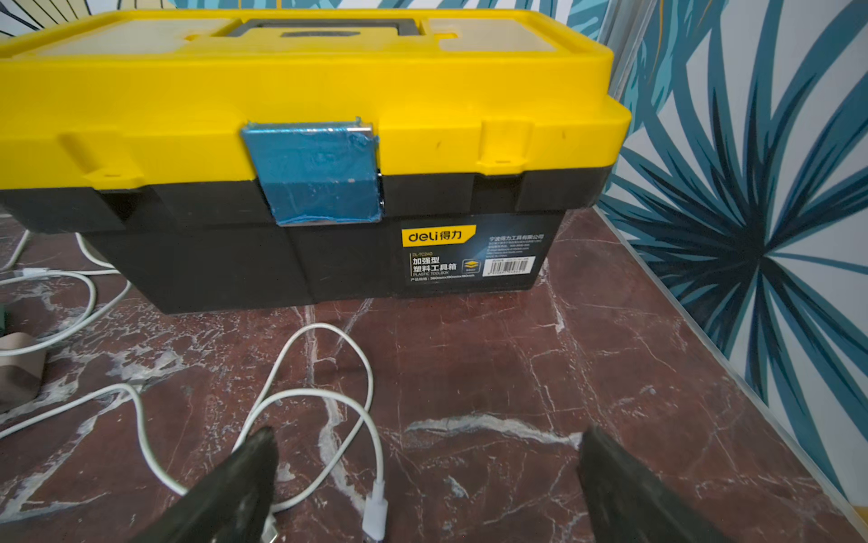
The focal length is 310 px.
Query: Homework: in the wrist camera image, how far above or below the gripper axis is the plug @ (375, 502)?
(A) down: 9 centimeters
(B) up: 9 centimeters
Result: A
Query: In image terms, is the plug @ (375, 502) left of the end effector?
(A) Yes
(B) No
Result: A
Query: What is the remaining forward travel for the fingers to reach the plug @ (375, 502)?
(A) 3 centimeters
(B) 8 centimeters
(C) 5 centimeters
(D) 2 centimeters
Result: A
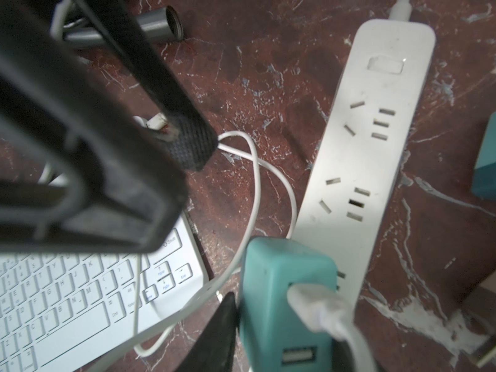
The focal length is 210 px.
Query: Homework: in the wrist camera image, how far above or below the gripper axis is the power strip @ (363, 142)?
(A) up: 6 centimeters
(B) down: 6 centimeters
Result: A
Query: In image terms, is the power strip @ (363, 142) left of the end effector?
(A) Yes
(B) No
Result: B
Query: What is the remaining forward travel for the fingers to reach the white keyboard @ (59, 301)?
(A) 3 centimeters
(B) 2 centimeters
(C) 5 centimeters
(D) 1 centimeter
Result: C
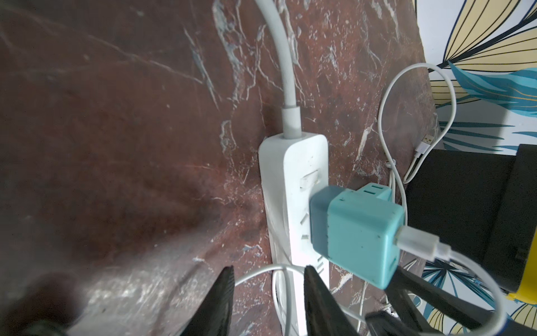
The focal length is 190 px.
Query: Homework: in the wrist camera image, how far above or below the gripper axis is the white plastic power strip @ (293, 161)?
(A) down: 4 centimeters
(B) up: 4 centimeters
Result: B
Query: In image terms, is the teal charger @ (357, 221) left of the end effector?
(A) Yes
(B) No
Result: B
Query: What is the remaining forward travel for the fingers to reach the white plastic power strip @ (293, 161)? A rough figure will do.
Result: 4 centimeters
